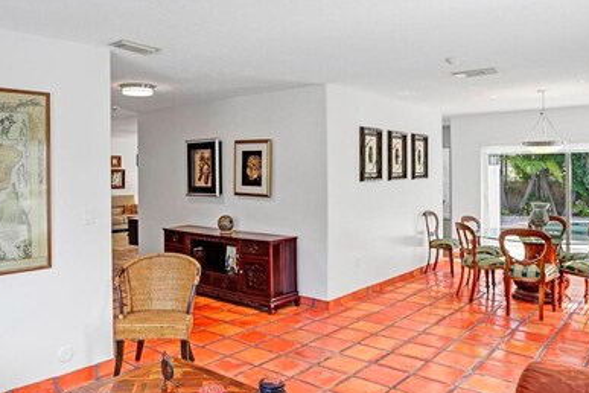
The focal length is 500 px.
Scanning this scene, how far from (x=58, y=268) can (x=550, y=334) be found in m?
4.14

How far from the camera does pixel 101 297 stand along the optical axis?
3481 millimetres

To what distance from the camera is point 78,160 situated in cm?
332

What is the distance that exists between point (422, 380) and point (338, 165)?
242 cm

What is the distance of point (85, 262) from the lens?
338cm

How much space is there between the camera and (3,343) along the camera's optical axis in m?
2.95

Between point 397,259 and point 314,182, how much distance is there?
6.60 feet

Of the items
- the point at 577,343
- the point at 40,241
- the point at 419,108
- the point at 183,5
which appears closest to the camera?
the point at 183,5

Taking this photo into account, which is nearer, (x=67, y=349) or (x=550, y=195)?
(x=67, y=349)

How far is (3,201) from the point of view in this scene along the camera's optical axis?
293cm

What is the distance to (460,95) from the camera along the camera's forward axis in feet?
19.8

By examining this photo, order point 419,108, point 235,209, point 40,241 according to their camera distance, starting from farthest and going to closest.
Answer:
1. point 419,108
2. point 235,209
3. point 40,241

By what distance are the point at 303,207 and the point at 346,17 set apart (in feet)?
8.92

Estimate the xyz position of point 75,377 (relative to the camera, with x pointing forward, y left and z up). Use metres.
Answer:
(3.32, 1.51, -1.24)

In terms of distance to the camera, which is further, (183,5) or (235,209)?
(235,209)

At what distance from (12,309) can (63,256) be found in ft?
1.47

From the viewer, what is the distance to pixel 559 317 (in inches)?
205

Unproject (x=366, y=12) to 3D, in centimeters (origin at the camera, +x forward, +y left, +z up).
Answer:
(287, -40, 104)

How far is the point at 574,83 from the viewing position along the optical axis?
535 centimetres

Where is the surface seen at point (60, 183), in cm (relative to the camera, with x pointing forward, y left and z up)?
(321, 158, 9)

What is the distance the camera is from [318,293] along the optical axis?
17.4 ft

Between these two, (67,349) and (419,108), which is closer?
(67,349)

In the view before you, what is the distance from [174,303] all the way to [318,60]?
225 cm
